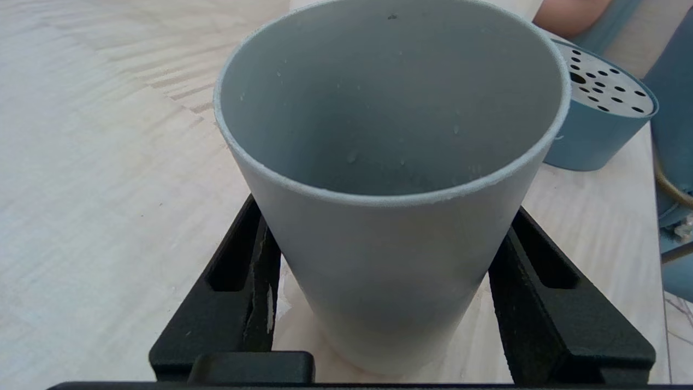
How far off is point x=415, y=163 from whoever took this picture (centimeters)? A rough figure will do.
13 centimeters
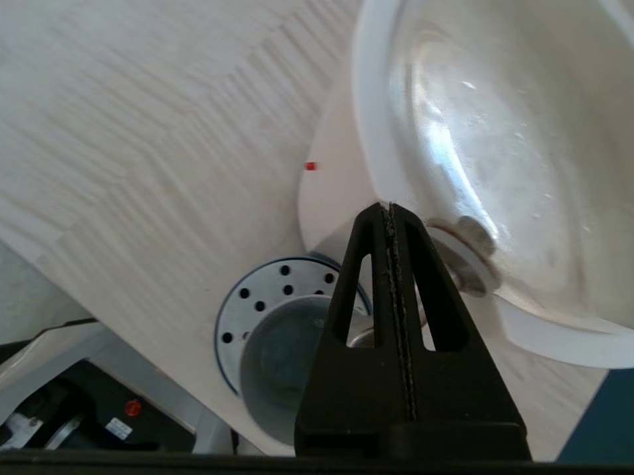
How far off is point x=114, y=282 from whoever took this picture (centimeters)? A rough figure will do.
35 centimeters
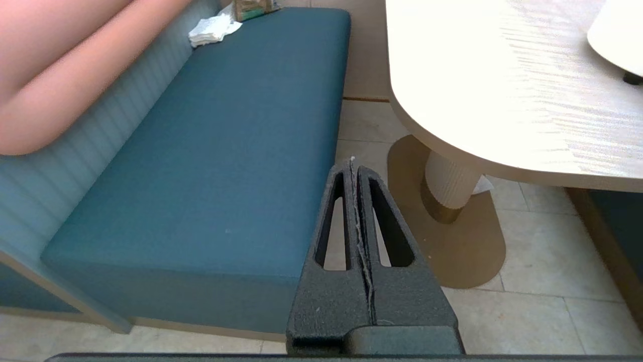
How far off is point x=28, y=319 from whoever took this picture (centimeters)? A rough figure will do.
92 centimeters
